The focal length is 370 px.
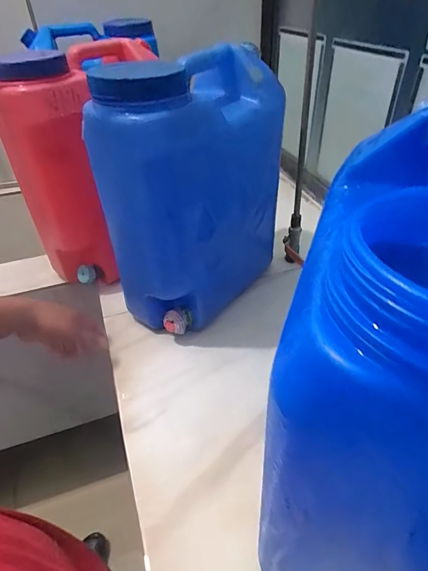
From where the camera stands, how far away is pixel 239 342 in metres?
0.65

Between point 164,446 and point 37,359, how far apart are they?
1.833 ft

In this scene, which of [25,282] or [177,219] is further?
[25,282]

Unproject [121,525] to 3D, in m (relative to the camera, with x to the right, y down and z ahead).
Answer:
(-0.325, 0.842, 1.307)

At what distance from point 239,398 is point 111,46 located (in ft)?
2.19

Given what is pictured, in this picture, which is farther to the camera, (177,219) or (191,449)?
(177,219)

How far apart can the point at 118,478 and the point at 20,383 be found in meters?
0.58

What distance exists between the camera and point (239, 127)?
0.53 m

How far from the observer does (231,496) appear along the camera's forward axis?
18.33 inches

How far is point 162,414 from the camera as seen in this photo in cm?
56.9

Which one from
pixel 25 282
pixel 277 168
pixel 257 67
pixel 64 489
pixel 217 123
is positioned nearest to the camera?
pixel 217 123

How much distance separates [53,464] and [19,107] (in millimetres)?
1086

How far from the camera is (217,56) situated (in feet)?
1.77

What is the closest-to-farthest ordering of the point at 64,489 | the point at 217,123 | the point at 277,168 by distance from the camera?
the point at 217,123 → the point at 277,168 → the point at 64,489

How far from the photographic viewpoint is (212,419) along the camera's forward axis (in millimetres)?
558

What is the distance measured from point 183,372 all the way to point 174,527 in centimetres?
22.6

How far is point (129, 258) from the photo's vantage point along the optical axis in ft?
2.28

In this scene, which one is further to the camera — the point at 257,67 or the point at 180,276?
the point at 180,276

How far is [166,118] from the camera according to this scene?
1.454 feet

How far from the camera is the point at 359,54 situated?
859 mm

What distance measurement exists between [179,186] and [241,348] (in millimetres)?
286

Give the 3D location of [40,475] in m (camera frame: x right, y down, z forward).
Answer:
(-0.566, 0.620, 1.217)

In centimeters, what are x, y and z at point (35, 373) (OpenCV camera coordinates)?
(-46.4, 22.9, 97.0)
